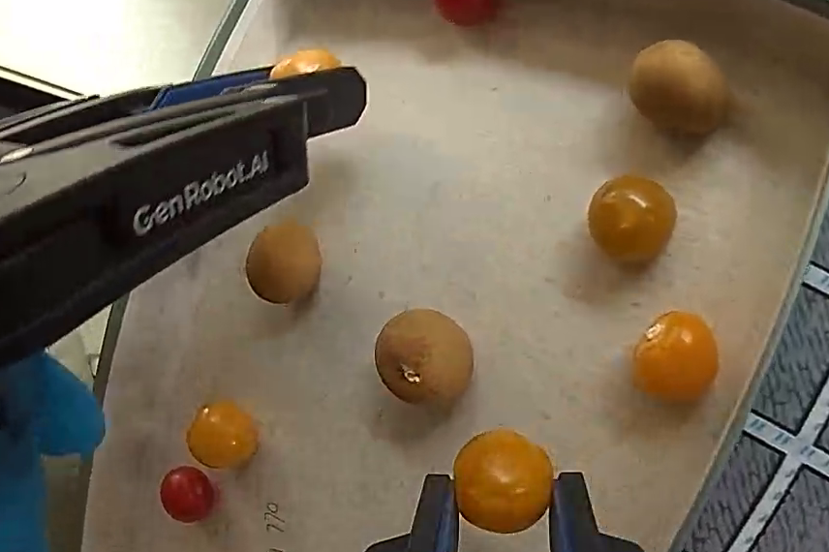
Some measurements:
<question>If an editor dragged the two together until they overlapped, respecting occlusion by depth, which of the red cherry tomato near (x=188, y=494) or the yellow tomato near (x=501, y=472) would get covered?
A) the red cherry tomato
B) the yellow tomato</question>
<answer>A</answer>
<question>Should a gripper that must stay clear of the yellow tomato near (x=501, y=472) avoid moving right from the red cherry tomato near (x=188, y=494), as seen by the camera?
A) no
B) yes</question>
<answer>B</answer>
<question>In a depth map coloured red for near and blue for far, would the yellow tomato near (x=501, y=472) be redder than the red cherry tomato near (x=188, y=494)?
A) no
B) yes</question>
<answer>B</answer>
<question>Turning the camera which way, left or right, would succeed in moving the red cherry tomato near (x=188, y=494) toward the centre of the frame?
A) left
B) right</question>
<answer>A</answer>
